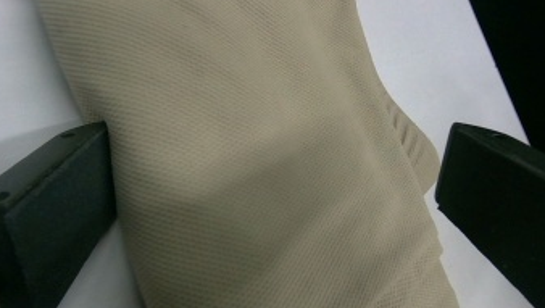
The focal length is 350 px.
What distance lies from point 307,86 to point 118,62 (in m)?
0.06

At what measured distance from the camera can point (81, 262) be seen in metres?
0.07

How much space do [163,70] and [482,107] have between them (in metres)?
0.34

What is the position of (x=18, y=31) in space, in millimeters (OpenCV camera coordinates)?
(-72, -35, 94)

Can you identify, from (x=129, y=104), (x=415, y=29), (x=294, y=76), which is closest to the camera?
(x=129, y=104)

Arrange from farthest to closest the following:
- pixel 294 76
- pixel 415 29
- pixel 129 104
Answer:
pixel 415 29, pixel 294 76, pixel 129 104

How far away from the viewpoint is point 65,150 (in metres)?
0.07

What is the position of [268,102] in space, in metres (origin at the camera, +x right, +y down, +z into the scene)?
(-0.001, -0.014, 0.097)

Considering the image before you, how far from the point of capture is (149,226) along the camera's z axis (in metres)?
0.08

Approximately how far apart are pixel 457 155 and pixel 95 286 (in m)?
0.10

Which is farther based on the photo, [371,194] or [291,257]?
[371,194]

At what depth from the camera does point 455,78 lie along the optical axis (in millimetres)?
310

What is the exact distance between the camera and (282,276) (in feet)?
0.30

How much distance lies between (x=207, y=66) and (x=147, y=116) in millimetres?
22

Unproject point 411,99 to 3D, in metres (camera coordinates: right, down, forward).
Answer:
(0.096, -0.038, 0.246)

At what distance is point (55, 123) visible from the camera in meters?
0.09

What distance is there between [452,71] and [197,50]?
287 millimetres

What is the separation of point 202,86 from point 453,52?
0.30 meters

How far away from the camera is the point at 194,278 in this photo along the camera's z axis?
0.08m

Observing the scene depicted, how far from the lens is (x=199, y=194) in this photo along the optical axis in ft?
0.28

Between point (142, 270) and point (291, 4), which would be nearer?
point (142, 270)

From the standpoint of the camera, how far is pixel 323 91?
12.4 centimetres

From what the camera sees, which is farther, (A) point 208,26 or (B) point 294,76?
(B) point 294,76
